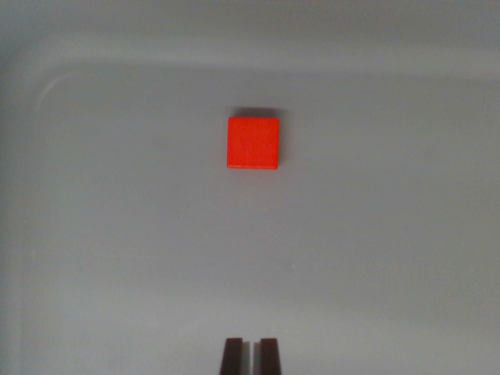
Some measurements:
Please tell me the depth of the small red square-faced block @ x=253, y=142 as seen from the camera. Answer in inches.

Approx. 16.3 inches

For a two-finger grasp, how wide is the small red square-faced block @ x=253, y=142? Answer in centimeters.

Approx. 4.5 centimeters

